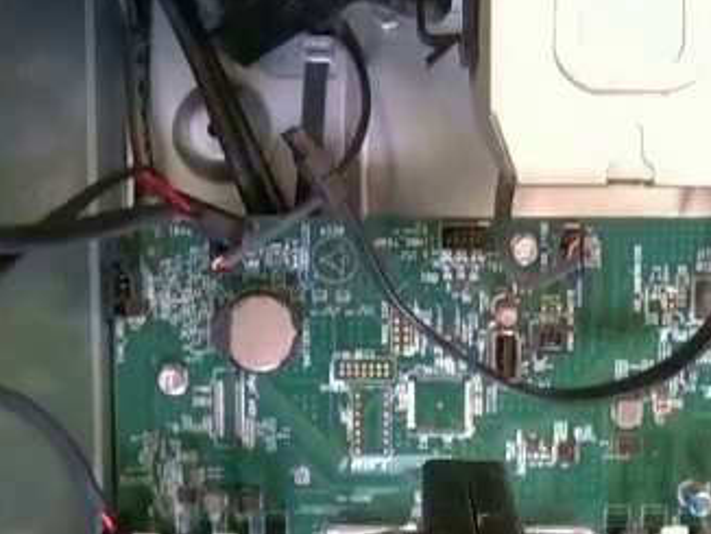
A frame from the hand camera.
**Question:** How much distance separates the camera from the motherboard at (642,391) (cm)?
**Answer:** 22.8 centimetres

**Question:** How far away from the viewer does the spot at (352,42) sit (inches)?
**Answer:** 9.4 inches

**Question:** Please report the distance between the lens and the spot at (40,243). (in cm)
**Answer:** 14.7 centimetres

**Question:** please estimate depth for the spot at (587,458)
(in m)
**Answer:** 0.232 metres

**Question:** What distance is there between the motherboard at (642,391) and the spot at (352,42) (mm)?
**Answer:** 124 millimetres

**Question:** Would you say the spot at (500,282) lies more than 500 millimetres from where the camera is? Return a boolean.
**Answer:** false

